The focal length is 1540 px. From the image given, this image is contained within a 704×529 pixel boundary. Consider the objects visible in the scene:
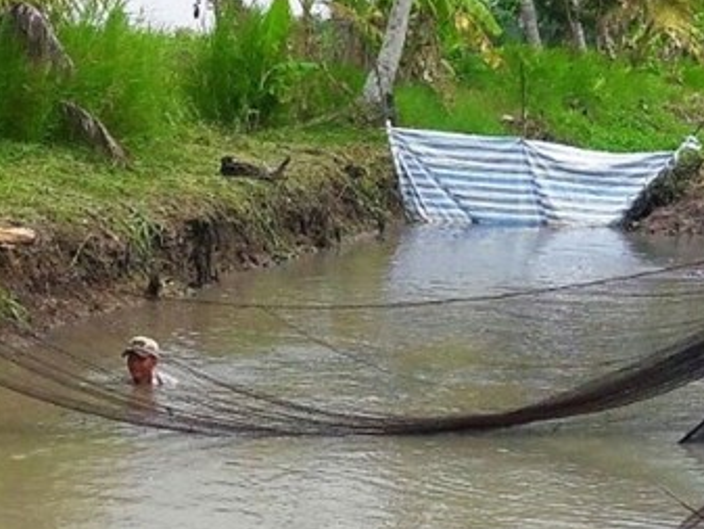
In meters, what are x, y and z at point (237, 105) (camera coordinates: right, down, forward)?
(-1.19, -1.65, 16.19)

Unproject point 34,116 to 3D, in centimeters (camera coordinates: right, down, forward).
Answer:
(-240, -113, 1198)

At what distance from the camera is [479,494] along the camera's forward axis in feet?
20.9

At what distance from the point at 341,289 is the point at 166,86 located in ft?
10.3

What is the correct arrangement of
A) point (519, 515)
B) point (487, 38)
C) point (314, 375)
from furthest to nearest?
1. point (487, 38)
2. point (314, 375)
3. point (519, 515)

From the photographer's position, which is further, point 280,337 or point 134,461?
point 280,337

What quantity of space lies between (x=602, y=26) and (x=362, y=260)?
17156mm

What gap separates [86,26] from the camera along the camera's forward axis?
12494mm

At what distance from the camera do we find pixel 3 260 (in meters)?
9.06

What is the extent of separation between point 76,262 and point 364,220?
5.71m

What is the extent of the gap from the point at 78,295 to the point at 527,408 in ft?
12.7

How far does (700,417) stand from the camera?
752cm

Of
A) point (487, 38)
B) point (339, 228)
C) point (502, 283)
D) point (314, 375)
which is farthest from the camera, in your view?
point (487, 38)

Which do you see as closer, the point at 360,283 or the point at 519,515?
the point at 519,515

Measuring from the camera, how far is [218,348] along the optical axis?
9.35m

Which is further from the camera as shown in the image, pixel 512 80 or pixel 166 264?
pixel 512 80

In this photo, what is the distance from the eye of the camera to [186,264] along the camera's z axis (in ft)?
37.0

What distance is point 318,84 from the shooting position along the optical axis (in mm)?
17654

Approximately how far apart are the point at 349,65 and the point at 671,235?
15.5 ft

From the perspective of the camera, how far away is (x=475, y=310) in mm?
10490

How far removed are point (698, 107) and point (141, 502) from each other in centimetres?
2152

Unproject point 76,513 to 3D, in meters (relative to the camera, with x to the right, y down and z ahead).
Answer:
(-1.07, 0.97, 6.12)

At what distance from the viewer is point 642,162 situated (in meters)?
17.1
